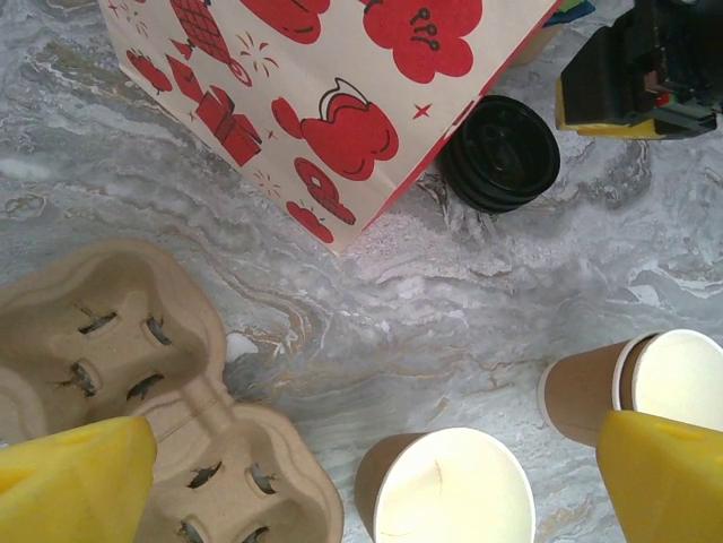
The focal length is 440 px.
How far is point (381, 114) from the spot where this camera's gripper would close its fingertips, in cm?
13.4

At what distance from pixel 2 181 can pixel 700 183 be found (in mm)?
619

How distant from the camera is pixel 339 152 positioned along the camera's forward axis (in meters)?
0.218

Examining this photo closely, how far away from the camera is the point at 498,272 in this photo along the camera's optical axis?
36.8cm

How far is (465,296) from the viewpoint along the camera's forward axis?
1.158 feet

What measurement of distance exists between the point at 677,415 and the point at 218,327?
10.56 inches

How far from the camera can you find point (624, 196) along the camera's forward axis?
0.431m

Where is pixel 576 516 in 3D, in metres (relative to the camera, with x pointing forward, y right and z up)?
(0.334, 0.160, -0.186)

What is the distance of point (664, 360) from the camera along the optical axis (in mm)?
262

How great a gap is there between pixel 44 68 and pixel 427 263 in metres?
0.304

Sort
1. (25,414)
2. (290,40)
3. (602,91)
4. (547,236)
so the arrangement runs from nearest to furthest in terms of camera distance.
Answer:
(290,40), (25,414), (602,91), (547,236)

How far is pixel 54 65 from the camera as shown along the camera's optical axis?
30.4 centimetres

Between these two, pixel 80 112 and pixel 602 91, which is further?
pixel 80 112

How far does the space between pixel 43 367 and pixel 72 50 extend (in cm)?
22.5

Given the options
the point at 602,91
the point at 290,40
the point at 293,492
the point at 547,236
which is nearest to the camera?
the point at 290,40

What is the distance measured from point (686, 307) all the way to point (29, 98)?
0.566 metres

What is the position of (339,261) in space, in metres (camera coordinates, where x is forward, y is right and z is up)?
(0.330, -0.020, 0.008)

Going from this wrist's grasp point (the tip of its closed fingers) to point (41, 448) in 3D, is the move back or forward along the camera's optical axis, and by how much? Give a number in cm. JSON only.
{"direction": "back", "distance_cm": 1.8}

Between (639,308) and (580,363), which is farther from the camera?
(639,308)

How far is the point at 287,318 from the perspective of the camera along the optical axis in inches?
12.15

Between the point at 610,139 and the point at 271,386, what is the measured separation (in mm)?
403

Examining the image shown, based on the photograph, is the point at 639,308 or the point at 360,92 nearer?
the point at 360,92

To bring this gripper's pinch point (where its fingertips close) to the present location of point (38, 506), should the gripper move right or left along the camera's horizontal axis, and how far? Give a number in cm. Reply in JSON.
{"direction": "left", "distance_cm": 4.9}

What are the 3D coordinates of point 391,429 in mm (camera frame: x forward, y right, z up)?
(312, 17, -110)

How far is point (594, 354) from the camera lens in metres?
0.305

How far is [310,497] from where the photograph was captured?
23.4 cm

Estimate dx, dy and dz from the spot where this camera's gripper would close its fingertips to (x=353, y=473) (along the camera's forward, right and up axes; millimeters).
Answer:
(203, -11, -100)
